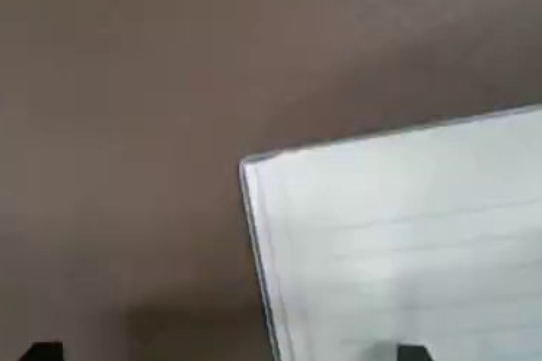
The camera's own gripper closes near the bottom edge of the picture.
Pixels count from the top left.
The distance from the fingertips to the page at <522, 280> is 3.2 in.
